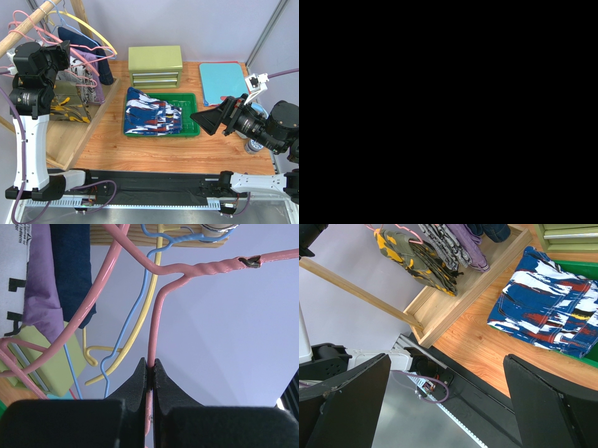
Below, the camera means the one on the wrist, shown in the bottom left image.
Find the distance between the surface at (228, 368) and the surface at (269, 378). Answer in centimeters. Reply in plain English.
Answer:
The distance of the surface at (228, 368) from the surface at (269, 378) is about 16.0 centimeters.
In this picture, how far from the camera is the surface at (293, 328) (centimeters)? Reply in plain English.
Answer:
The distance from the camera to the surface at (293, 328) is 61.9 centimeters.
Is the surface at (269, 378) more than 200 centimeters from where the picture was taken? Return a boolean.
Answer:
False
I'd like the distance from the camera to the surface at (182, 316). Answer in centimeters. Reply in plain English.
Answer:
Measured from the camera, the surface at (182, 316) is 65.9 centimeters away.
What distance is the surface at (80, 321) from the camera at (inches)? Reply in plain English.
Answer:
The distance between the lens and the surface at (80, 321) is 6.8 inches.
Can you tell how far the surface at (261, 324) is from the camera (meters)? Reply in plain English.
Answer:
The estimated depth of the surface at (261, 324) from the camera is 0.632 meters.
